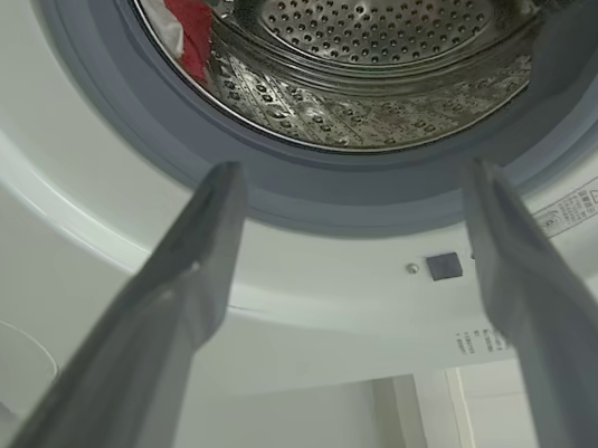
Operator: Is the surface at (295, 6) more in the foreground than the surface at (140, 169)?
Robot: no
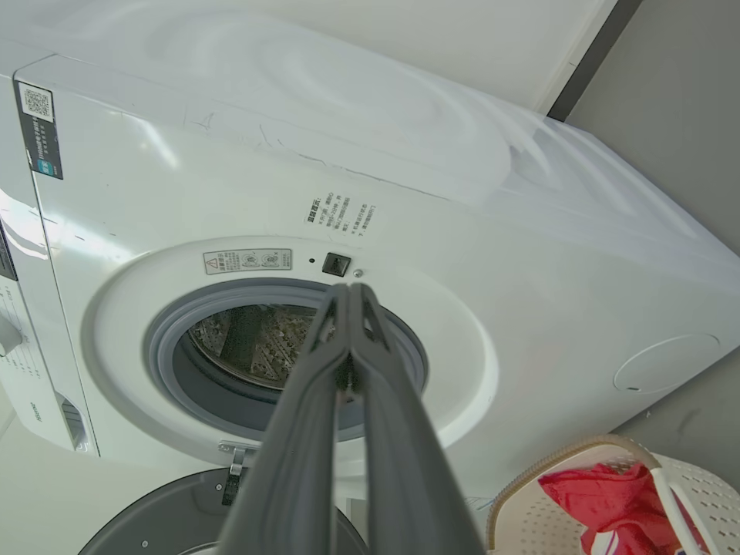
Operator: Is the surface at (549, 334) more in the foreground than the surface at (447, 418)?
Robot: yes
